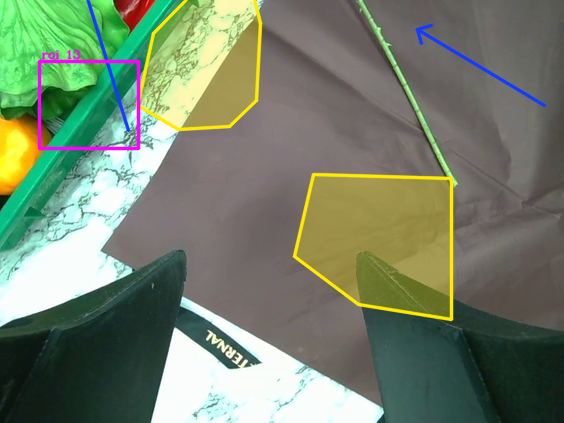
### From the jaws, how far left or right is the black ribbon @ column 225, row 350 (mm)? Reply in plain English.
54 millimetres to the left to line up with the black ribbon @ column 225, row 350.

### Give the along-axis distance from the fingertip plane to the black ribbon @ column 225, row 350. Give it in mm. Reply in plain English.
Roughly 38 millimetres ahead of the tips.

